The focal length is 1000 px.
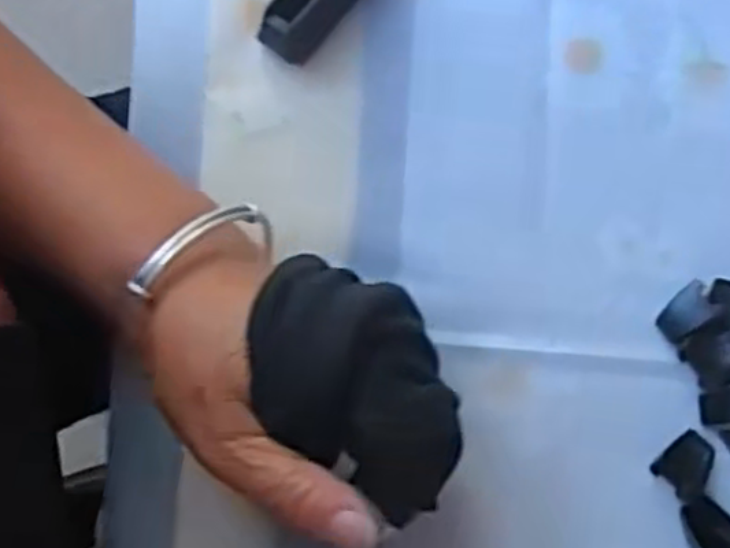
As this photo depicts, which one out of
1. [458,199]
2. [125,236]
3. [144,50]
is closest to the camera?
[125,236]

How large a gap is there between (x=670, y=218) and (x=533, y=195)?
0.055 meters

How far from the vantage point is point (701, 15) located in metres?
0.414

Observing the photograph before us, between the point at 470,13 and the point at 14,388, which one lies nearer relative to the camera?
the point at 14,388

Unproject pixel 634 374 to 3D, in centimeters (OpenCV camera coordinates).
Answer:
(10.3, 3.8, 37.6)

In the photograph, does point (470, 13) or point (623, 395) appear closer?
point (623, 395)

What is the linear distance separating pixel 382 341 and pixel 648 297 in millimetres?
128

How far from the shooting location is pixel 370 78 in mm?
407

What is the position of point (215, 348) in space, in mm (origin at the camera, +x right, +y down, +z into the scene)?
(-46, 23, 316)

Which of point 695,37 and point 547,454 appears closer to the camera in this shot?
point 547,454

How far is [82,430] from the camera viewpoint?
35.4 cm

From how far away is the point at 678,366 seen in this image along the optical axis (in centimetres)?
37.6

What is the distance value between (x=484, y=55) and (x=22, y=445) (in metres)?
0.230

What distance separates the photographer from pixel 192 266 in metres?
0.340

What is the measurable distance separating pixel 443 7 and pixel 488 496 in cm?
19.9

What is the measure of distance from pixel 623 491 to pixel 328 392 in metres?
0.132

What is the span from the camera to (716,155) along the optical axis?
400mm

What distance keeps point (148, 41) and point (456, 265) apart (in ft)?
0.632

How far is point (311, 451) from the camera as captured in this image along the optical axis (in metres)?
0.308

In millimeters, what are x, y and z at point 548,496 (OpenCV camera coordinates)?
(68, 82, 368)

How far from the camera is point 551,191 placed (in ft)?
1.306

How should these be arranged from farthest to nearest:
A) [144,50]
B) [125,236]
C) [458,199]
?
[144,50], [458,199], [125,236]

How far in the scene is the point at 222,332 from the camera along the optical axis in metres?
0.318
